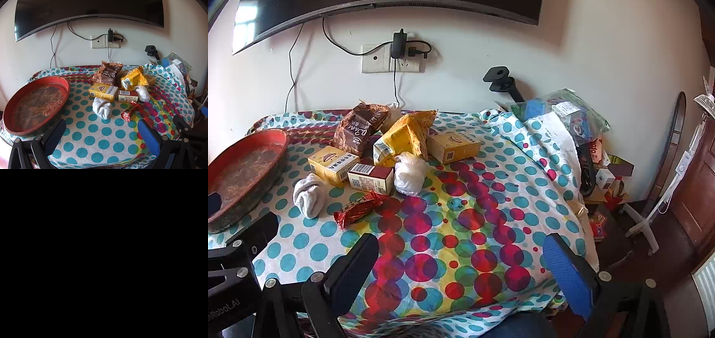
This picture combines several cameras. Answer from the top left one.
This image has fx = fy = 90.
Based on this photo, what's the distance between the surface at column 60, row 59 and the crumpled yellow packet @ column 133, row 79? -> That's roughly 47.9 centimeters.
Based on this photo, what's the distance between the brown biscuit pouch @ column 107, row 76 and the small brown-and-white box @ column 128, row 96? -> That's roughly 12.1 centimeters.
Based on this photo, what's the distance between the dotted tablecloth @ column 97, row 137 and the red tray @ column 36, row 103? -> That's roughly 27.2 centimeters.
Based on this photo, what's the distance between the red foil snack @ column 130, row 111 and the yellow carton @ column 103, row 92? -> That's roughly 10.2 centimeters.
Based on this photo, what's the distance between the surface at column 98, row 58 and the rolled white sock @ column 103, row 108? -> That's roughly 41.5 centimeters.
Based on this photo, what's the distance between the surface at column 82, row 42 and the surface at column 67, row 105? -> That's roughly 40.1 centimeters.
